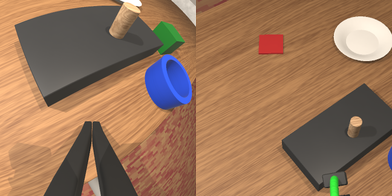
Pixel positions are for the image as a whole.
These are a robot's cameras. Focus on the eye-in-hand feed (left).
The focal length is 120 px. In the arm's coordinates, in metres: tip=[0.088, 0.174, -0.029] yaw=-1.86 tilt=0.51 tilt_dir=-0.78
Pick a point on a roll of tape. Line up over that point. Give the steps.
Roll of tape: at (163, 85)
Where the gripper would land: (88, 128)
Offset right in the image ≈ 0.112 m
Offset up in the image ≈ 0.062 m
Image right, in the arm's axes = (cos(yaw), sin(yaw)) = (cos(-1.86), sin(-1.86)) = (-0.285, -0.958)
Image up, in the arm's axes = (-sin(yaw), cos(yaw)) = (0.958, -0.285)
Move = offset right × image right + offset up × image up = 0.112 × (-0.285, -0.958) + 0.062 × (0.958, -0.285) = (0.027, -0.125) m
Goal = tip + move = (0.088, 0.174) + (0.027, -0.125) = (0.115, 0.049) m
Distance to move = √(0.027² + (-0.125)²) = 0.128 m
Lined up to begin with (within 0.02 m)? 0.128 ≥ 0.02, so no
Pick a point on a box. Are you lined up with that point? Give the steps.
Box: at (80, 48)
Where the gripper would land: (88, 128)
Offset right in the image ≈ -0.021 m
Offset up in the image ≈ 0.091 m
Image right, in the arm's axes = (cos(yaw), sin(yaw)) = (cos(-1.86), sin(-1.86)) = (-0.285, -0.958)
Image up, in the arm's axes = (-sin(yaw), cos(yaw)) = (0.958, -0.285)
Move = offset right × image right + offset up × image up = -0.021 × (-0.285, -0.958) + 0.091 × (0.958, -0.285) = (0.093, -0.006) m
Goal = tip + move = (0.088, 0.174) + (0.093, -0.006) = (0.181, 0.168) m
Distance to move = √(0.093² + (-0.006)²) = 0.093 m
Lined up (within 0.02 m)? 0.093 ≥ 0.02, so no
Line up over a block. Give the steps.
Block: at (168, 38)
Where the gripper would land: (88, 128)
Offset right in the image ≈ 0.177 m
Offset up in the image ≈ 0.190 m
Image right, in the arm's axes = (cos(yaw), sin(yaw)) = (cos(-1.86), sin(-1.86)) = (-0.285, -0.958)
Image up, in the arm's axes = (-sin(yaw), cos(yaw)) = (0.958, -0.285)
Move = offset right × image right + offset up × image up = 0.177 × (-0.285, -0.958) + 0.190 × (0.958, -0.285) = (0.132, -0.224) m
Goal = tip + move = (0.088, 0.174) + (0.132, -0.224) = (0.220, -0.050) m
Distance to move = √(0.132² + (-0.224)²) = 0.260 m
Lined up to begin with (within 0.02 m)? 0.260 ≥ 0.02, so no
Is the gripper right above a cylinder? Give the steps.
Cylinder: at (124, 20)
Where the gripper would land: (88, 128)
Offset right in the image ≈ 0.027 m
Offset up in the image ≈ 0.126 m
Image right, in the arm's axes = (cos(yaw), sin(yaw)) = (cos(-1.86), sin(-1.86)) = (-0.285, -0.958)
Image up, in the arm's axes = (-sin(yaw), cos(yaw)) = (0.958, -0.285)
Move = offset right × image right + offset up × image up = 0.027 × (-0.285, -0.958) + 0.126 × (0.958, -0.285) = (0.113, -0.062) m
Goal = tip + move = (0.088, 0.174) + (0.113, -0.062) = (0.201, 0.112) m
Distance to move = √(0.113² + (-0.062)²) = 0.129 m
Lined up (within 0.02 m)? 0.129 ≥ 0.02, so no
